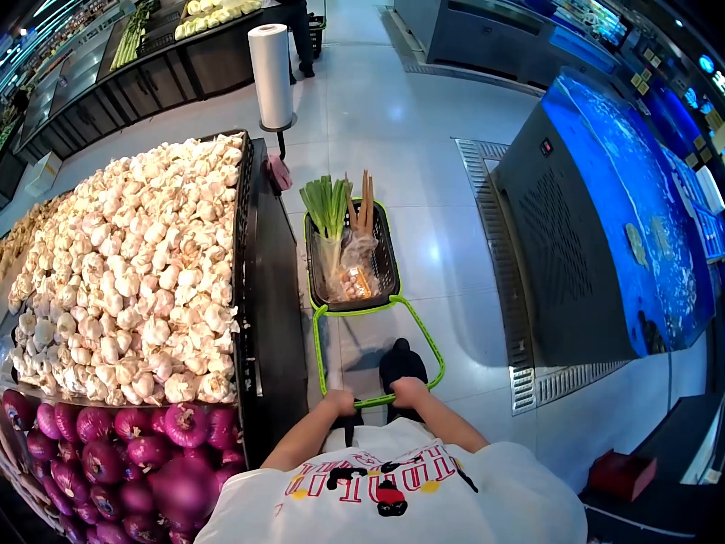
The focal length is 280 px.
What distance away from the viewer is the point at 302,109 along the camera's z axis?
6.529ft

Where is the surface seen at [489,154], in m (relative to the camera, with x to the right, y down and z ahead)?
(1.008, -0.925, 1.905)

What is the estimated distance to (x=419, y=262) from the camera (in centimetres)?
165.1

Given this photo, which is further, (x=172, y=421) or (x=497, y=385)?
(x=497, y=385)

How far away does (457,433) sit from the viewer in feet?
1.47

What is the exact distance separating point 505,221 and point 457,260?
1.641 ft

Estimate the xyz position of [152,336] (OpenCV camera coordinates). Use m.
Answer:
(-0.426, 0.131, 0.437)

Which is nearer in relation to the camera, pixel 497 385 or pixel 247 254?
pixel 247 254

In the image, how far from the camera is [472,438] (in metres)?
0.42

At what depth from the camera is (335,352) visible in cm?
142.5

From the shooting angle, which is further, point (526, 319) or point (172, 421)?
point (526, 319)

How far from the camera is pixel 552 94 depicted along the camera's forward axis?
106.9 cm

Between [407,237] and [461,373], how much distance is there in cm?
87.1

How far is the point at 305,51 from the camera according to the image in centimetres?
183.2

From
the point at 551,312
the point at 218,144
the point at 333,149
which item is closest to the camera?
the point at 218,144

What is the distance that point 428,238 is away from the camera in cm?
170.0

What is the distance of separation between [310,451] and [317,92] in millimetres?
2461

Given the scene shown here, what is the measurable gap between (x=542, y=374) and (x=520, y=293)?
0.54m

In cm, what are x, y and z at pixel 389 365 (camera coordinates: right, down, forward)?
(13.2, 45.6, 130.7)

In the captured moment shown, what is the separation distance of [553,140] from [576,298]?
845 millimetres

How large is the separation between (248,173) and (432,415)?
0.82 meters

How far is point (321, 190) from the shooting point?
1.16 m

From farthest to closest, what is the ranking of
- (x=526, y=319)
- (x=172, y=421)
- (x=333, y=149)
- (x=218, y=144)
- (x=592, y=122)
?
(x=333, y=149) > (x=526, y=319) > (x=592, y=122) > (x=218, y=144) > (x=172, y=421)
